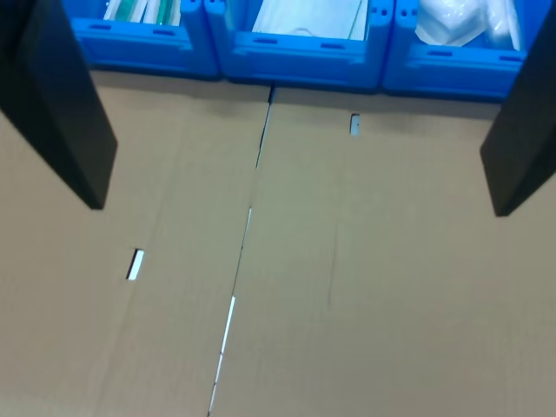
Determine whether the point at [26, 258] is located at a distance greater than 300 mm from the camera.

Yes.

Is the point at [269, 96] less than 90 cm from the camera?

Yes.

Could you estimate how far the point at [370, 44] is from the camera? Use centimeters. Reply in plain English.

The distance from the camera to the point at [370, 44] is 44.2 cm.

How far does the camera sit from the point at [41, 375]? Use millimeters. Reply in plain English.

The estimated depth of the point at [41, 375] from the camera is 376 mm.

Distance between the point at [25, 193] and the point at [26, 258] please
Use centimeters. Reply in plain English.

The segment joining the point at [25, 193] and the point at [26, 258] has a length of 6.5 cm.

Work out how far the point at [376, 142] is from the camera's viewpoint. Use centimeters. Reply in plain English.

Looking through the camera, the point at [376, 142] is about 48.7 cm away.

